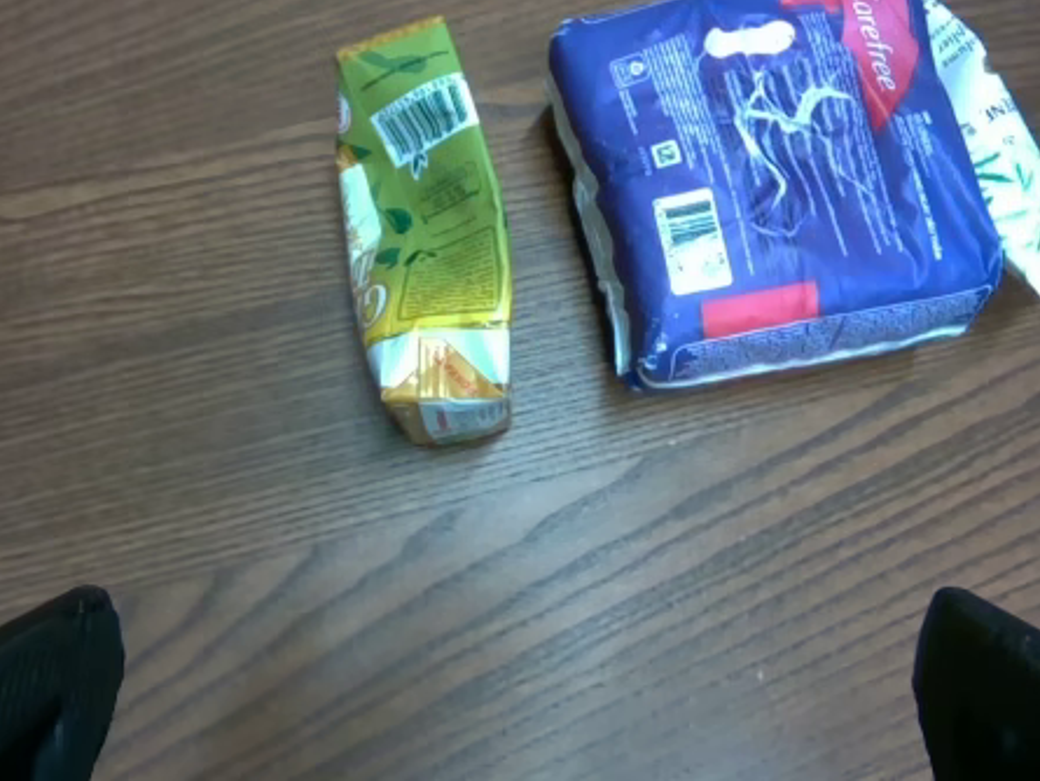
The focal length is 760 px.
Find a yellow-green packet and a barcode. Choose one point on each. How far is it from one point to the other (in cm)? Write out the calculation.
Yellow-green packet: pixel (421, 199), depth ≈ 25.0 cm
Barcode: pixel (433, 113), depth ≈ 24.3 cm
Gap across the image ≈ 2.7 cm
Depth gap = 25.0 − 24.3 = 0.7 cm
Total distance = √(gap across the image² + depth gap²) = √(2.7² + 0.7²) = 2.8 cm
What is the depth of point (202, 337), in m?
0.279
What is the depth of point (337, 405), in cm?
27.5
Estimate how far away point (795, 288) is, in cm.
23.6
